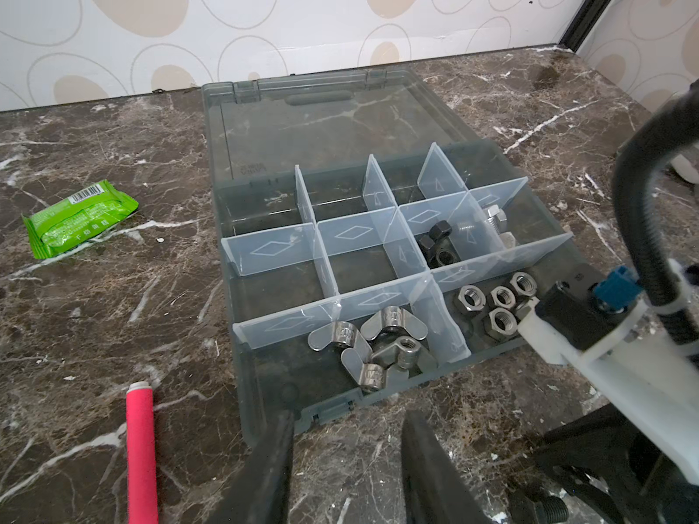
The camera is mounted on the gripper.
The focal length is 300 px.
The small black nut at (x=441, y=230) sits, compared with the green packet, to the right in the photo.
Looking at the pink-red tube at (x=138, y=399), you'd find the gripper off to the right in this shot.
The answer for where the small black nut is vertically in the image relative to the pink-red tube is up.
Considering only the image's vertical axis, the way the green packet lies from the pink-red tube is up.
